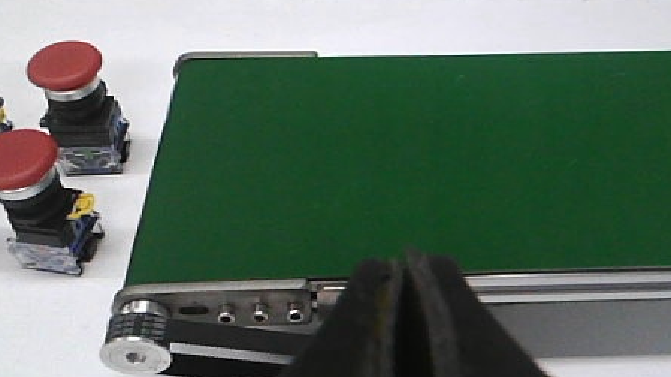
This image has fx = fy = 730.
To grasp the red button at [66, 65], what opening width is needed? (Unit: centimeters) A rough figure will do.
4
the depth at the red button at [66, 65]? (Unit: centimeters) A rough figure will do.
39
